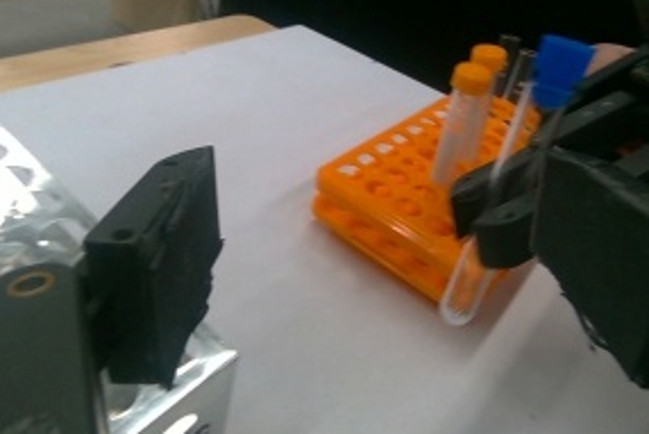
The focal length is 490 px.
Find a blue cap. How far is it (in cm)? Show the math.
Position in the image: (566, 55)
Opposite edges: (549, 107), (568, 40)
Span in the image = sqrt((568 - 549)^2 + (107 - 40)^2) = 70 px
Real span ≈ 2.2 cm
Distance from the camera = focal length * real span / span in the image = 490 * 2.2 / 70 = 15.4 cm
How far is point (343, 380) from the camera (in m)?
0.254
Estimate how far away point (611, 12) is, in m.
0.949
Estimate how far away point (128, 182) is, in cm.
34.5
